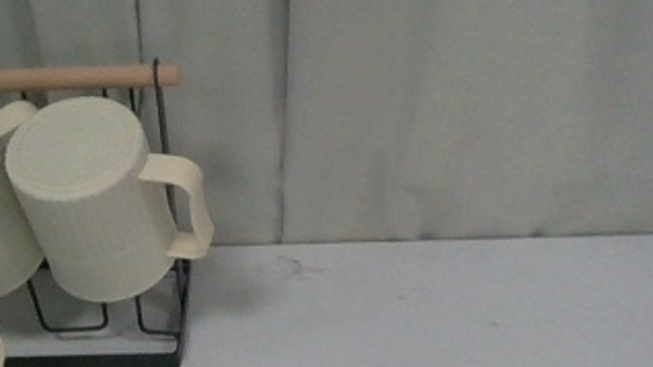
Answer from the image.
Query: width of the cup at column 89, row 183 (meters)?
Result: Approximately 0.090 metres.
